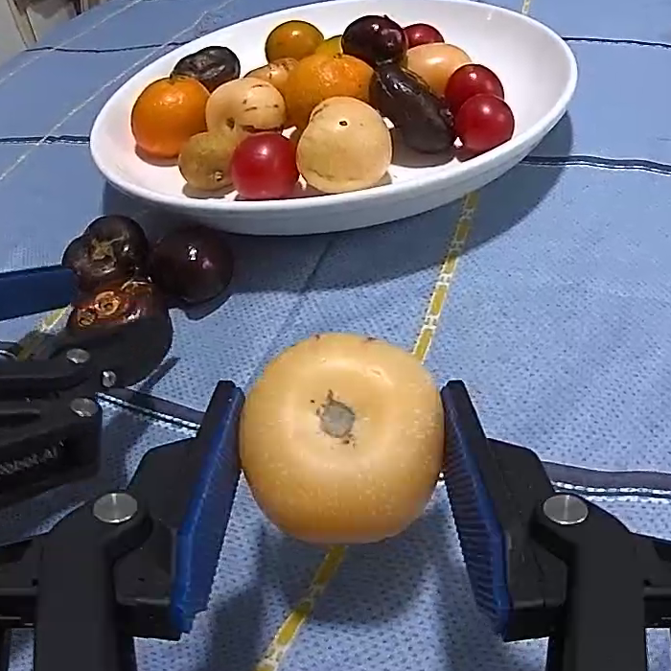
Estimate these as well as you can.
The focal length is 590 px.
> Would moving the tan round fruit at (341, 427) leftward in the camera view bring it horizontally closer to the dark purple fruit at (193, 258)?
yes
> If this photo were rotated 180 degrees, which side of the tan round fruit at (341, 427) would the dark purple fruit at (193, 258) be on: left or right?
right
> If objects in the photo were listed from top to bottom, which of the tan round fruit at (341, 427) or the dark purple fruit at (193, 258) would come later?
the tan round fruit
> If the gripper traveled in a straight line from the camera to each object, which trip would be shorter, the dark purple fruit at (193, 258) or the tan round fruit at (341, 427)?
the tan round fruit
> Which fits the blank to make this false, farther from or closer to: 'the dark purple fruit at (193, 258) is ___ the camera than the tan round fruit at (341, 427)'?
closer to
